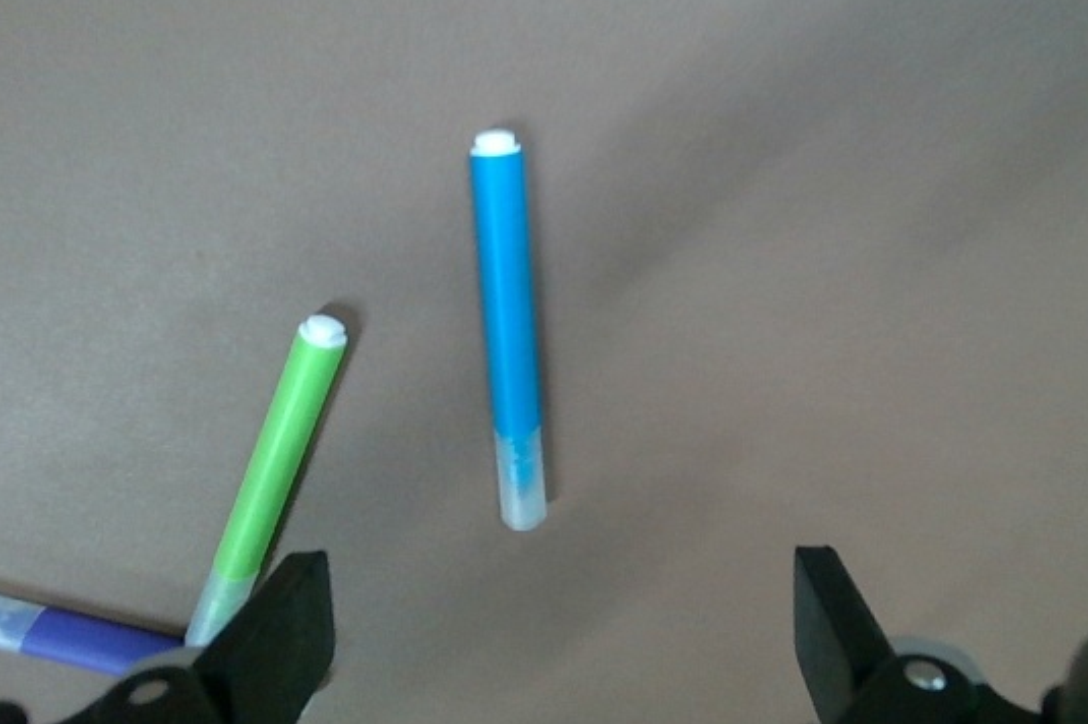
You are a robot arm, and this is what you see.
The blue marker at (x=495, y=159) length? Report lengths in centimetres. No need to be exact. 13
